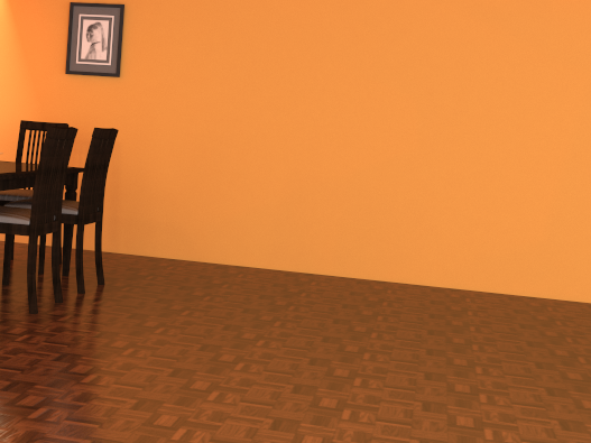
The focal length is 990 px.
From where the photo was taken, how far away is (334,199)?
600 cm

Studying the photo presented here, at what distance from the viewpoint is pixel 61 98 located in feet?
20.3

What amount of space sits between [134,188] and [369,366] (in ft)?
9.16

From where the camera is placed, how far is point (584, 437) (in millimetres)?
3142

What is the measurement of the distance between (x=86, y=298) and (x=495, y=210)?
98.3 inches

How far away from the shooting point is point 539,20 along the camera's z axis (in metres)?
5.75

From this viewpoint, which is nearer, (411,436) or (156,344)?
(411,436)

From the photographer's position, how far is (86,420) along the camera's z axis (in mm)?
2816

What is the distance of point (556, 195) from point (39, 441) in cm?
393

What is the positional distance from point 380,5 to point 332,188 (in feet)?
3.68

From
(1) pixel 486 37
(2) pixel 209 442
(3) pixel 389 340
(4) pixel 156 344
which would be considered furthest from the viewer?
(1) pixel 486 37

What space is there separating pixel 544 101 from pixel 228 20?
190 centimetres

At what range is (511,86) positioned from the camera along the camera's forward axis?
580 cm

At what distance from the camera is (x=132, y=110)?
6.13m

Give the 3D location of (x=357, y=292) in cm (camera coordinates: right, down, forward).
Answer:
(33, 38, 551)

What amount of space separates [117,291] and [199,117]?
157cm

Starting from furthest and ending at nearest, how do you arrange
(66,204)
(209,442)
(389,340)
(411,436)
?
(66,204)
(389,340)
(411,436)
(209,442)

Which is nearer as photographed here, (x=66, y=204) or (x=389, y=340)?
(x=389, y=340)

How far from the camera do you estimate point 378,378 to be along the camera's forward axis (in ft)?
11.9

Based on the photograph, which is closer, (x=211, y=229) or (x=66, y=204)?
(x=66, y=204)

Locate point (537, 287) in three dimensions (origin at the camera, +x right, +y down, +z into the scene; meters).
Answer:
(1.37, 0.37, 5.88)

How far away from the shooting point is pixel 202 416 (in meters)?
2.96

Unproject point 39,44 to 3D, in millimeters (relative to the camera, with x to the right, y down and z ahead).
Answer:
(-1632, -1131, 6185)
